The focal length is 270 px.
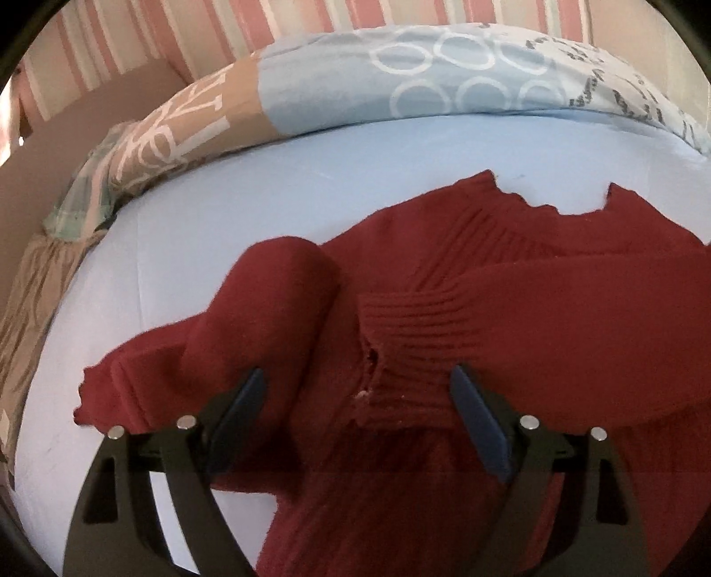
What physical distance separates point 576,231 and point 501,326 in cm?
11.2

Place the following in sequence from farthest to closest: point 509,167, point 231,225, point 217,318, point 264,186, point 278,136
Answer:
point 278,136 > point 264,186 > point 231,225 > point 509,167 > point 217,318

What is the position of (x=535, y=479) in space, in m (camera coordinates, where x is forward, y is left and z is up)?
(0.045, -0.045, -0.047)

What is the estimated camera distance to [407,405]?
107 mm

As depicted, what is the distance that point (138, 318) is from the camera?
22.1cm

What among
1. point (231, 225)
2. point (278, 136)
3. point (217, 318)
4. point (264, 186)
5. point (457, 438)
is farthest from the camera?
point (278, 136)

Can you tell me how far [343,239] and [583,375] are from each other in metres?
0.173

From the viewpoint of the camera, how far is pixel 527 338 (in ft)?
0.370

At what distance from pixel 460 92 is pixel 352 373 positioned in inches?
15.86

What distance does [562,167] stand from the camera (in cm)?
20.7

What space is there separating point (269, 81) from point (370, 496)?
1.693 feet

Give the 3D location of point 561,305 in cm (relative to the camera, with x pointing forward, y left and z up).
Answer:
(11.6, -11.0, -0.7)

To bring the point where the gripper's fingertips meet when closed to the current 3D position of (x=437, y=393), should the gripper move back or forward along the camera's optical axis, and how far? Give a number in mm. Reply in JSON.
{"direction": "back", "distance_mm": 22}

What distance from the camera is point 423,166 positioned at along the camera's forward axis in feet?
0.821

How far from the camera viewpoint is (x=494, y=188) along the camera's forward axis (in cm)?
18.0

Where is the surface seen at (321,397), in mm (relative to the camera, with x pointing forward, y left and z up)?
(121, 16, -49)

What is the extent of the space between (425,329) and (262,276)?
0.084 m

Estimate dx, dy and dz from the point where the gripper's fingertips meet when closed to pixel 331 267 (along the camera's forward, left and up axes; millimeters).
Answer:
(28, 14, 49)

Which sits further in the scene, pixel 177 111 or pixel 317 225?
pixel 177 111

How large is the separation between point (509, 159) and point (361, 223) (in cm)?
18.4

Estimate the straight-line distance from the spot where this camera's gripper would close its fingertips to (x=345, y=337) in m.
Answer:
0.015

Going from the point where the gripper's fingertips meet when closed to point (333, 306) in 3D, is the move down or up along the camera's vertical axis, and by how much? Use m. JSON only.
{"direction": "up", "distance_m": 0.027}

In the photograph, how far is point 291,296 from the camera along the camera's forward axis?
0.131m

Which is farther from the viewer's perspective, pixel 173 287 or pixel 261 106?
pixel 261 106

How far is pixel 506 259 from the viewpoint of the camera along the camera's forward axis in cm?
14.6

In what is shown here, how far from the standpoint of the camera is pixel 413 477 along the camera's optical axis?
9.3 cm

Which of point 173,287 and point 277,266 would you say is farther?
point 173,287
